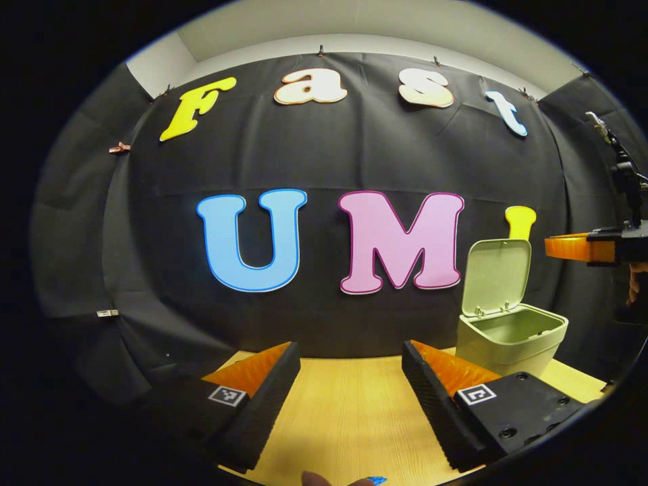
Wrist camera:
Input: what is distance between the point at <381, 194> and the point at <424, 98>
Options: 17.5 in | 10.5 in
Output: 17.5 in
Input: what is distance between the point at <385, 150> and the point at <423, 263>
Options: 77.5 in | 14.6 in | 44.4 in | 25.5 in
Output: 14.6 in
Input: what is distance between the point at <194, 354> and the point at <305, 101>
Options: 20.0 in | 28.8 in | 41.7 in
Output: 41.7 in
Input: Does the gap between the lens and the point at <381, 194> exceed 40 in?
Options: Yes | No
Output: No
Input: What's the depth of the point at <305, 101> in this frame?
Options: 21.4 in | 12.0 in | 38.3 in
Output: 21.4 in
